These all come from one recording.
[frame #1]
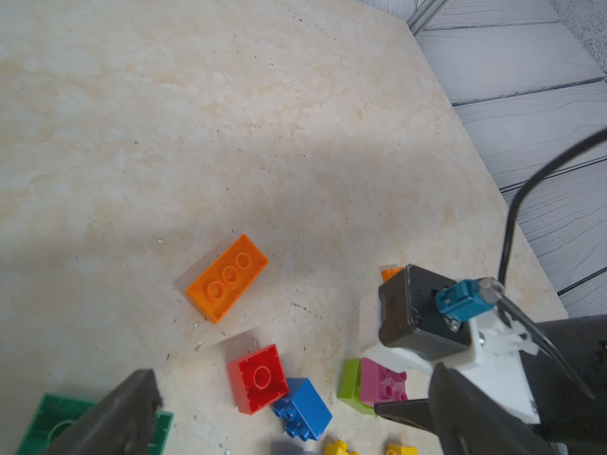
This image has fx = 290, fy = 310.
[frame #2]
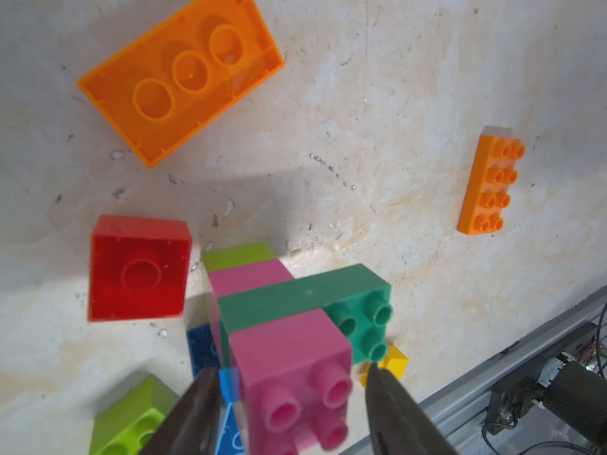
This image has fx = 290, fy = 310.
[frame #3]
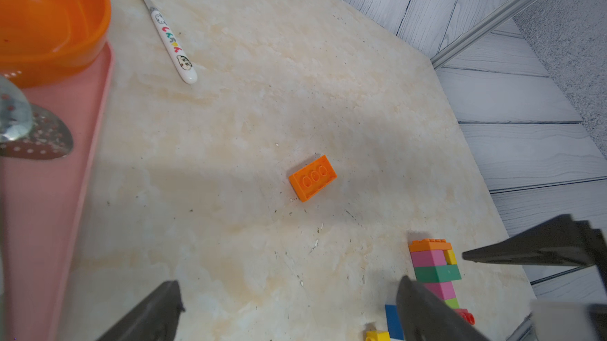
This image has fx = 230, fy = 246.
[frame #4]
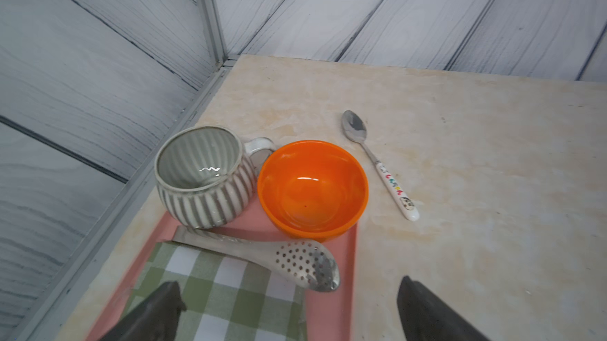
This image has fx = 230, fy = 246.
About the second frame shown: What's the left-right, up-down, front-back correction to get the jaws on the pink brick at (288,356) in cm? Right by 0.0cm / up by 2.1cm / back by 0.9cm
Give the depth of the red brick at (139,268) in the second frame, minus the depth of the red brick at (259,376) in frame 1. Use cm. -9.3cm
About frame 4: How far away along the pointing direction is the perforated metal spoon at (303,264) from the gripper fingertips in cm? About 6.8cm
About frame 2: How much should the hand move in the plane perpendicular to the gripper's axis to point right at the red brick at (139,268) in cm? Left by 5.3cm / up by 2.4cm
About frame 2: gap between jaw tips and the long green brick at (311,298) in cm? About 2.5cm
